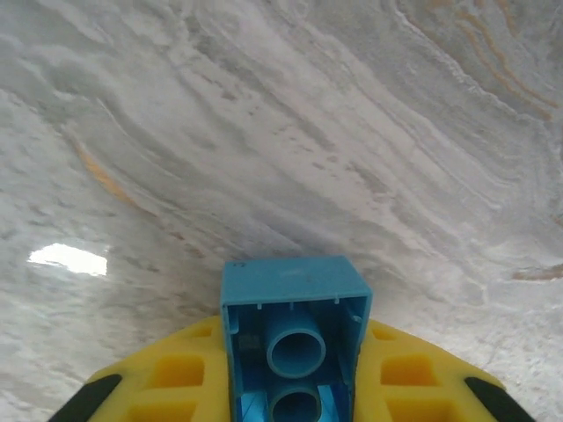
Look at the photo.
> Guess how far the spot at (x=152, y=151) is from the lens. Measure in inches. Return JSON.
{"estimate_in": 3.1}
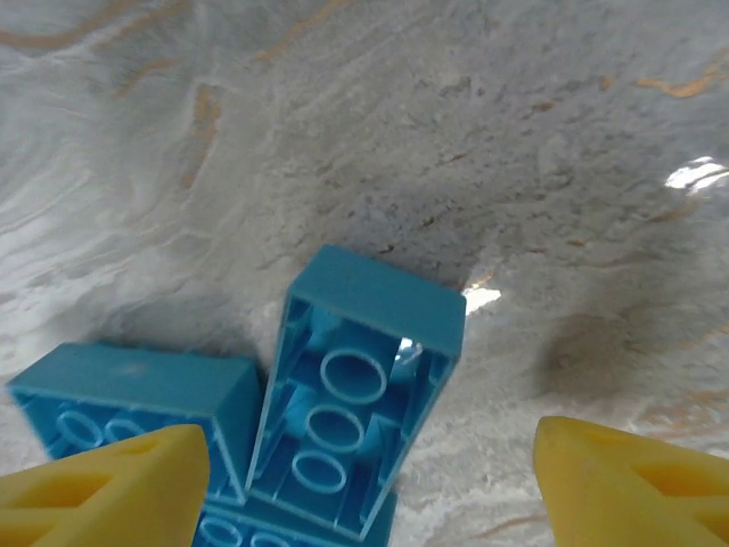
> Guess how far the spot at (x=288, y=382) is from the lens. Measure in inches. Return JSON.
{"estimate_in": 3.9}
